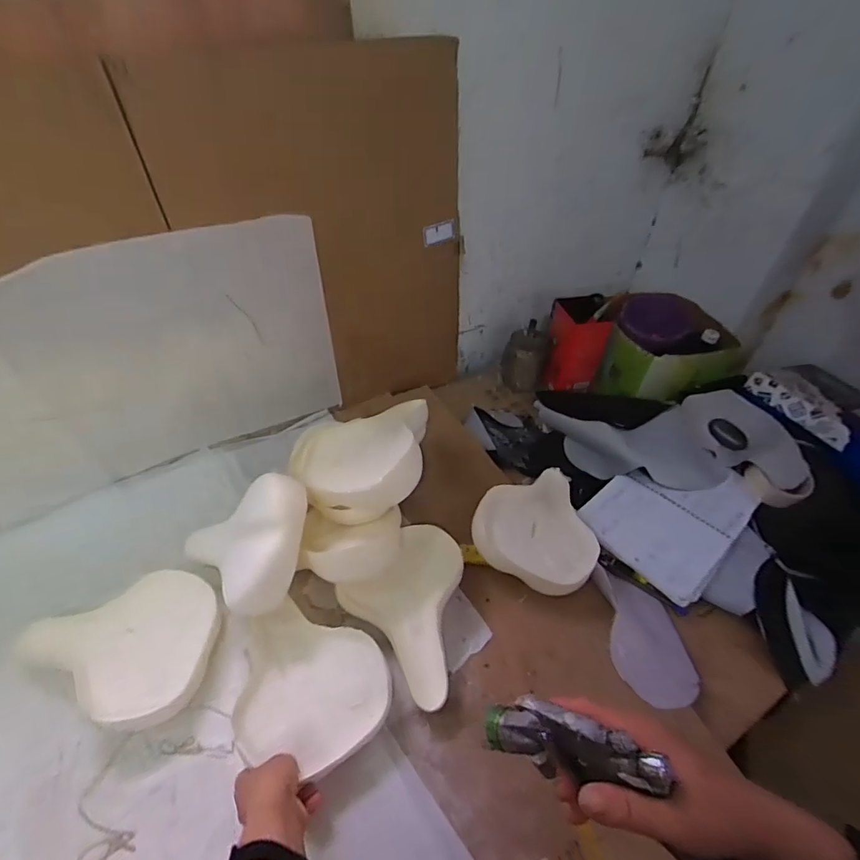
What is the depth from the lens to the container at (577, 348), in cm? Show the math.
Edges: (584, 295), (573, 390)
Physical size across the line of sight ≈ 21.8 cm
Size in pixels = √((584 − 573)² + (390 − 295)²) = 96 px
Focal length ≈ 480 px
Depth = focal length × physical size / size in pixels = 480 × 21.8 / 96 = 109.0 cm
